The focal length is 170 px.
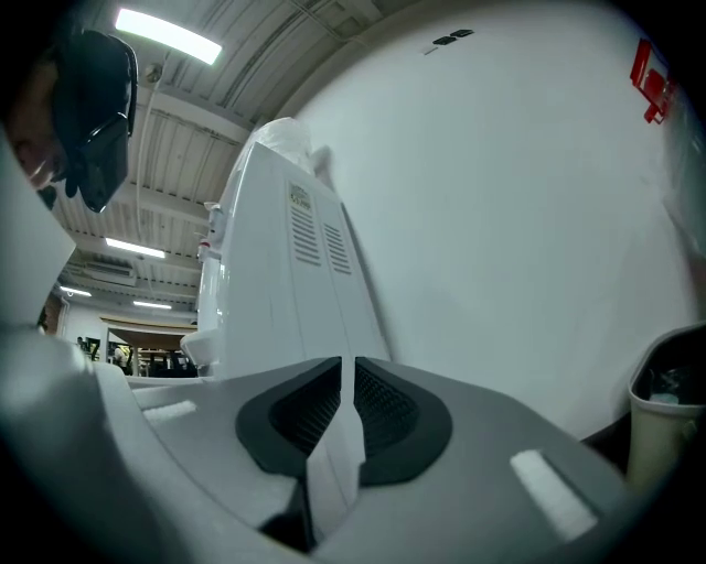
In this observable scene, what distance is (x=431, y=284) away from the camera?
266 mm

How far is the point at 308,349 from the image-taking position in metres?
0.173

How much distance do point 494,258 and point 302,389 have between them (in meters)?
0.291

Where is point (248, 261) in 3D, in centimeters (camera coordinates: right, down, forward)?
(-10.9, -1.7, 16.4)

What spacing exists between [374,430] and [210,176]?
3164mm

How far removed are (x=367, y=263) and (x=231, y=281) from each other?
26.7cm

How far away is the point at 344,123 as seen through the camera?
549 mm

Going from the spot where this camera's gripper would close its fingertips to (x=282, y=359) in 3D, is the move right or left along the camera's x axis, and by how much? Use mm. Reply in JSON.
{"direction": "left", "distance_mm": 58}

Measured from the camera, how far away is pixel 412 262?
29.6cm

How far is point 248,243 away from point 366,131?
555mm

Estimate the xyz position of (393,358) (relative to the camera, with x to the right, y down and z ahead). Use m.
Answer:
(0.079, 0.147, 0.280)

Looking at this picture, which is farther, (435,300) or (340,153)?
(340,153)

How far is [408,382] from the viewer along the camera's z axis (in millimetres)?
72

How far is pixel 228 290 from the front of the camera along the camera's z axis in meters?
0.135

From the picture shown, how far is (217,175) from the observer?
73.83 inches

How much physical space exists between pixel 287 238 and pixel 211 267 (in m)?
0.281

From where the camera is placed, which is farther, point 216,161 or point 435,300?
point 216,161

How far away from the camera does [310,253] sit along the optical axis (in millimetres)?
249

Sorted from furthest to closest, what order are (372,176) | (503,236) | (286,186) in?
(372,176) → (286,186) → (503,236)

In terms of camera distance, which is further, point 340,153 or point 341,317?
point 340,153

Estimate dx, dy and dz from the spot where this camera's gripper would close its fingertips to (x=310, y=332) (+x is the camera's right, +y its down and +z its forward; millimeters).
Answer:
(-39, 11, 80)

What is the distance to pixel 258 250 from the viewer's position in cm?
17.9

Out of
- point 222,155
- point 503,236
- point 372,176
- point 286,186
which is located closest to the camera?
point 503,236

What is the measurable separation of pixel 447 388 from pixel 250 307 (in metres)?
0.164

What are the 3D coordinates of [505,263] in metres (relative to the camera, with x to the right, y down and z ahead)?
(0.232, -0.020, 0.195)

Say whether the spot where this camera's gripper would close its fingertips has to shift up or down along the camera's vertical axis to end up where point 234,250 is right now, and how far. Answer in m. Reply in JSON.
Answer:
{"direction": "up", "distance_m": 0.081}

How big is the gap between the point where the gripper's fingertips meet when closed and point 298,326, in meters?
0.087
